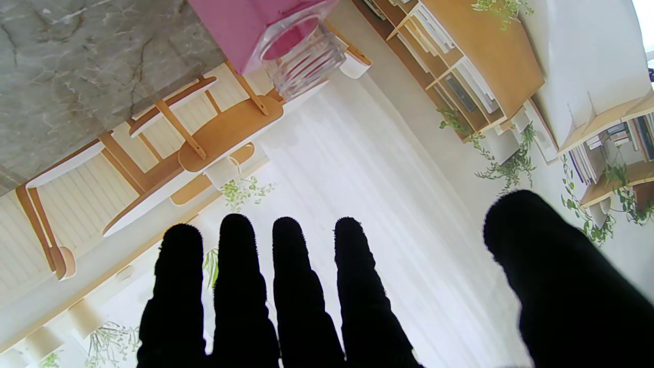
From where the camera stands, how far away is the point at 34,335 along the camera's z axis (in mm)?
384

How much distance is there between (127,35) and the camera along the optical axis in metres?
0.246

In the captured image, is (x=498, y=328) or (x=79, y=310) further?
(x=498, y=328)

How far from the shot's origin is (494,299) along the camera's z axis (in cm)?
46.8

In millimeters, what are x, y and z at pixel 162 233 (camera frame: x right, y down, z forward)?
(-236, 72, 416)

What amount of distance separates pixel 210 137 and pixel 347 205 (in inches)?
9.33

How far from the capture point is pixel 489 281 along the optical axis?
1.540 ft

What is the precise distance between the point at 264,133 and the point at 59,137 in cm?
25.4

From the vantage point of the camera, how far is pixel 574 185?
0.607 metres

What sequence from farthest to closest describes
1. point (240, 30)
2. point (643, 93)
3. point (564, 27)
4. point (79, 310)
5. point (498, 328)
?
point (643, 93), point (564, 27), point (498, 328), point (79, 310), point (240, 30)

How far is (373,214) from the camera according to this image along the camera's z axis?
448 millimetres

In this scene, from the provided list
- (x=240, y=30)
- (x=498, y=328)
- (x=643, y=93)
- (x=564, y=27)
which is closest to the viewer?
(x=240, y=30)

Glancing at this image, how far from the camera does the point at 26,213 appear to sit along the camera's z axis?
1.311 feet

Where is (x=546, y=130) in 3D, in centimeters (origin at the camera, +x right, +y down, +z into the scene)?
(46.3, -11.3, 56.3)

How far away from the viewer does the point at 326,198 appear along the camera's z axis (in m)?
0.440

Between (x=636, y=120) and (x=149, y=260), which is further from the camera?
(x=636, y=120)

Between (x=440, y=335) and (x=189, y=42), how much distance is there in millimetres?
544

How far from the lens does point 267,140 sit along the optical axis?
1.440ft

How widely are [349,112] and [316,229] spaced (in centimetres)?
20.0

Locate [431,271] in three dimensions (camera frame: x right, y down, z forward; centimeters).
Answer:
(18.1, 13.8, 45.1)

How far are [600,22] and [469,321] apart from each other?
761 millimetres

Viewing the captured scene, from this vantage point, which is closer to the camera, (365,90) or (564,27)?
(365,90)

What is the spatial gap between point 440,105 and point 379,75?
11.8cm
